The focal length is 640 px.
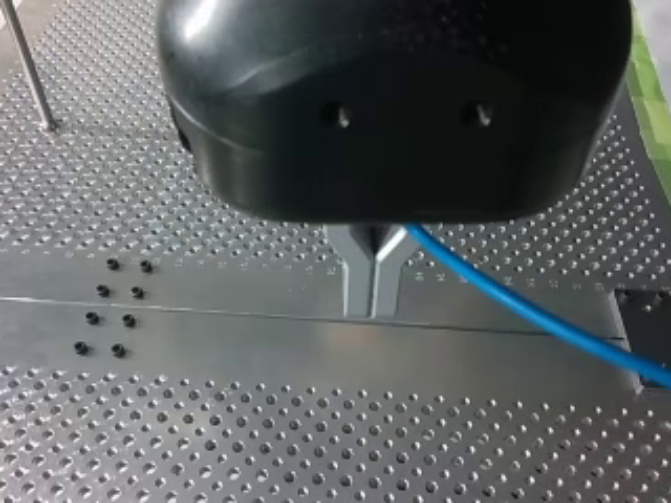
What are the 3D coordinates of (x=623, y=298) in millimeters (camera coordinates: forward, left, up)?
(560, -251, -41)

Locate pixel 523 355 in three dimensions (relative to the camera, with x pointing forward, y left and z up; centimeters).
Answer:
(52.4, -15.4, -8.5)

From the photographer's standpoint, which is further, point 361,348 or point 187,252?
point 187,252

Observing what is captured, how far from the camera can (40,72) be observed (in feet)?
2.535

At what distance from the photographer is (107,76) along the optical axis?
0.771 metres

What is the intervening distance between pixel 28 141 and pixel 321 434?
462 millimetres

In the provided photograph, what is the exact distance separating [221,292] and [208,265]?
0.034 metres

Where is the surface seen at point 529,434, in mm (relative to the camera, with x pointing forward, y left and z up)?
(476, -145, -137)

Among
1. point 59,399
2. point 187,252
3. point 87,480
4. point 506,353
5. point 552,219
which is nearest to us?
point 87,480

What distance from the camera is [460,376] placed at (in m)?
0.508

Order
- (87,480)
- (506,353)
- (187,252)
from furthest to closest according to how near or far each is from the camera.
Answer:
1. (187,252)
2. (506,353)
3. (87,480)

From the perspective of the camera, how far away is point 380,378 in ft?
1.656

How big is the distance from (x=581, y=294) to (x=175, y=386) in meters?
0.358

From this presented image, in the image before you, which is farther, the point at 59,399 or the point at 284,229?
the point at 284,229

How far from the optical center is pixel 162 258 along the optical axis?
580 mm

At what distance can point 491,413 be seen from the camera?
19.17 inches

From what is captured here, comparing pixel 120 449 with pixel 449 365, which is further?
pixel 449 365

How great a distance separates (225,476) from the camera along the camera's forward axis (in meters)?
0.446

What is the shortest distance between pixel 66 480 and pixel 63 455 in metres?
0.019

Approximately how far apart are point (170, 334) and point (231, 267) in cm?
8.6

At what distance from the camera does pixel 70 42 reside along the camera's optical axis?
0.818 meters

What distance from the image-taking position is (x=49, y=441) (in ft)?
1.502

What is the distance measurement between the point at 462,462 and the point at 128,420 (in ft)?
0.815
